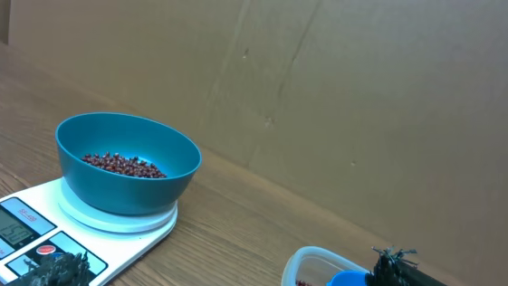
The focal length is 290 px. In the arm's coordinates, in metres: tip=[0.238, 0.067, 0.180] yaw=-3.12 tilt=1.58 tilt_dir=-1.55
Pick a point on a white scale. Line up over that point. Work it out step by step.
White scale: at (38, 223)
Going straight down, the gripper lands: below the image
Gap right in the image: about -0.150 m
Gap up in the image: about 0.175 m
Image right, in the arm's axes = (cos(yaw), sin(yaw)) = (cos(-3.12), sin(-3.12)) = (-1.000, -0.022)
Image up, in the arm's axes = (-sin(yaw), cos(yaw)) = (0.022, -1.000)
Move = gap right * image right + gap up * image up = -0.150 * (-1.000, -0.022) + 0.175 * (0.022, -1.000) = (0.154, -0.172) m
New position = tip + move = (0.238, 0.067) + (0.154, -0.172) = (0.392, -0.105) m
Distance to move = sqrt(0.154^2 + (-0.172)^2) = 0.231 m
Lined up to begin with (within 0.02 m)? 0.231 >= 0.02, so no
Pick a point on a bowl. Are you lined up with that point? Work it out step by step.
Bowl: at (99, 132)
Going straight down, the gripper lands: below the image
Gap right in the image: about -0.152 m
Gap up in the image: about 0.307 m
Image right, in the arm's axes = (cos(yaw), sin(yaw)) = (cos(-3.12), sin(-3.12)) = (-1.000, -0.022)
Image up, in the arm's axes = (-sin(yaw), cos(yaw)) = (0.022, -1.000)
Move = gap right * image right + gap up * image up = -0.152 * (-1.000, -0.022) + 0.307 * (0.022, -1.000) = (0.159, -0.304) m
New position = tip + move = (0.238, 0.067) + (0.159, -0.304) = (0.397, -0.237) m
Distance to move = sqrt(0.159^2 + (-0.304)^2) = 0.343 m
Lined up (within 0.02 m)? 0.343 >= 0.02, so no
